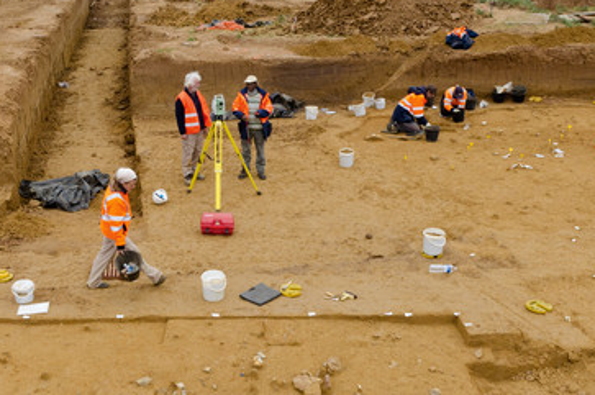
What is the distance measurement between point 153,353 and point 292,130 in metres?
7.44

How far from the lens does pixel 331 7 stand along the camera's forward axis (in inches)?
667

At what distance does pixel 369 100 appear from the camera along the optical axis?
1411 cm

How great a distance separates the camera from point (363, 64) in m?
14.4

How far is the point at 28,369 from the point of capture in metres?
5.72

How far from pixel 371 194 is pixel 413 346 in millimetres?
3852

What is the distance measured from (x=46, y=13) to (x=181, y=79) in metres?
6.33

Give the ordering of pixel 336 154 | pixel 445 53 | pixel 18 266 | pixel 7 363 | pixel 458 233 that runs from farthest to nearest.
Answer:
pixel 445 53, pixel 336 154, pixel 458 233, pixel 18 266, pixel 7 363

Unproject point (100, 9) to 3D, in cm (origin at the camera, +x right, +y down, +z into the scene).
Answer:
(-743, -712, 2290)

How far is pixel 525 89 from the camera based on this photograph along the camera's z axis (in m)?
14.5

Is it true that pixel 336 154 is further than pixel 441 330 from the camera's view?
Yes

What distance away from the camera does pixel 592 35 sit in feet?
49.3

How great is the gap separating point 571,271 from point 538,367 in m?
1.89

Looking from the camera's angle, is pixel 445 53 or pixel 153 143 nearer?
pixel 153 143

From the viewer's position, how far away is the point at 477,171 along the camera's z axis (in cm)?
1102

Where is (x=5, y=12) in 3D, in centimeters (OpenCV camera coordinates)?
(-839, -533, 1716)

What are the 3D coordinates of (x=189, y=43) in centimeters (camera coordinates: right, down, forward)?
(-258, -365, 1462)

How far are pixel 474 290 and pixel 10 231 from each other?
6.03 meters

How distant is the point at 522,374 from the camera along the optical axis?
20.8ft

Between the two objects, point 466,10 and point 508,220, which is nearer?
point 508,220

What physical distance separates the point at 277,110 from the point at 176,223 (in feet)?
17.2

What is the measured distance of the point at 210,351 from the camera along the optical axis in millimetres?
6080

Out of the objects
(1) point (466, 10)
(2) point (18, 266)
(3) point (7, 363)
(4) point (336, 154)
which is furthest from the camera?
(1) point (466, 10)
